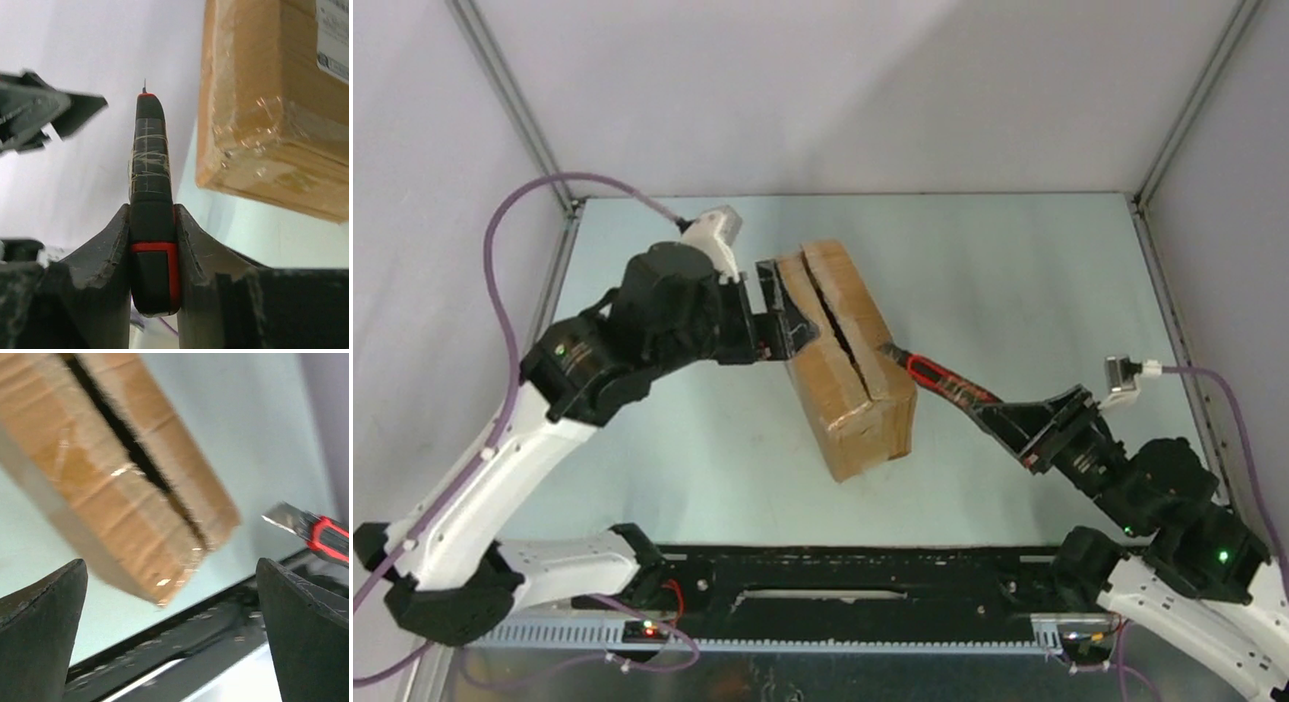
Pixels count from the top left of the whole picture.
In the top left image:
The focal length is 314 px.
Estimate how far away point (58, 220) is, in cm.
85.2
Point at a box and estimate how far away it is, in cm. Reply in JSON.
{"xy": [309, 131], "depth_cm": 23.4}
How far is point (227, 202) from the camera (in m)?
0.64
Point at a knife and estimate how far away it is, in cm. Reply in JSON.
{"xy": [152, 174], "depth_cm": 13.6}
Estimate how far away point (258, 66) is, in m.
0.26
